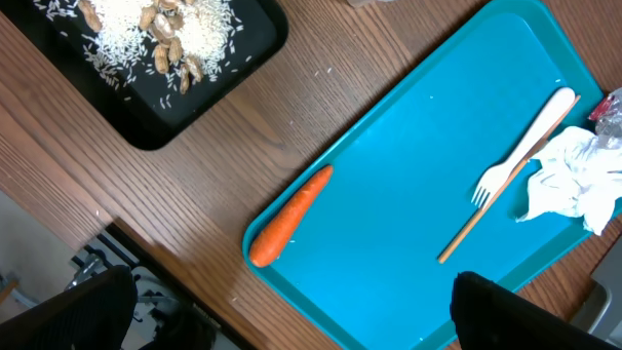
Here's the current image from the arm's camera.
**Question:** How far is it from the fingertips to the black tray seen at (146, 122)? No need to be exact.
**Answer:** 300 mm

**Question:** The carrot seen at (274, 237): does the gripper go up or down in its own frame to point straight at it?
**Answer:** down

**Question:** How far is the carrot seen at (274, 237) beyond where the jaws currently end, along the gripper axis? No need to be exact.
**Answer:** 218 mm

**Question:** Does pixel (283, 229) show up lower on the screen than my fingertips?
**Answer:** no

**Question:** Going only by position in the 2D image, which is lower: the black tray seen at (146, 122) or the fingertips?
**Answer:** the fingertips

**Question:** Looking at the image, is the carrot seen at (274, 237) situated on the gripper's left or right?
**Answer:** left

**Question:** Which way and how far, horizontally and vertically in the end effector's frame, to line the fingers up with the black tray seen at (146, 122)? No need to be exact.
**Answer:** 153 mm left / 38 mm down

